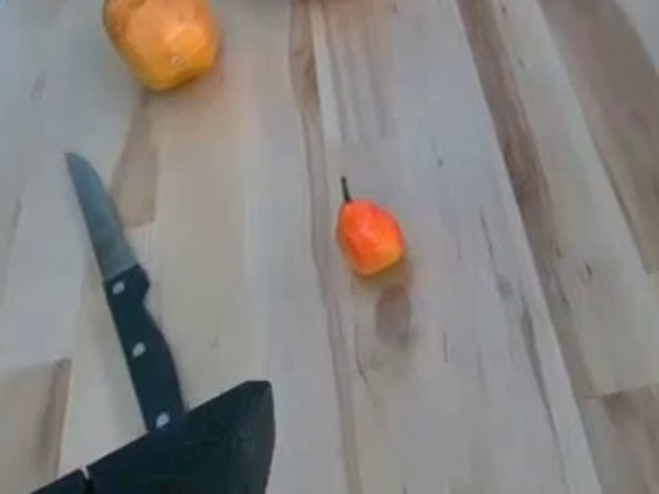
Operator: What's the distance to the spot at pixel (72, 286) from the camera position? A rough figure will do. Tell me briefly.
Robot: The spot at pixel (72, 286) sits about 379 mm away.
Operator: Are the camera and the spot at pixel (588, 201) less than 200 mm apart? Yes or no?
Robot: no
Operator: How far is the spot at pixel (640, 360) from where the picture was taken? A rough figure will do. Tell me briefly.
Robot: Looks like 262 mm.
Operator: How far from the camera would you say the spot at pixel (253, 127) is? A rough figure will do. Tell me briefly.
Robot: Roughly 406 mm from the viewpoint.
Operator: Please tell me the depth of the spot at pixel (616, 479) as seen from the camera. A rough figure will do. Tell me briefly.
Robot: 240 mm from the camera.
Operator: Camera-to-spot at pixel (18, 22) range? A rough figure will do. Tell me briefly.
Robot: 539 mm, roughly.
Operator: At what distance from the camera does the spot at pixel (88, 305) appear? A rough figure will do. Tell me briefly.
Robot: About 368 mm from the camera.
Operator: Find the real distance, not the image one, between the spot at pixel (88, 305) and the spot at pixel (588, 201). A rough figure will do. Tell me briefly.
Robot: Approximately 248 mm.
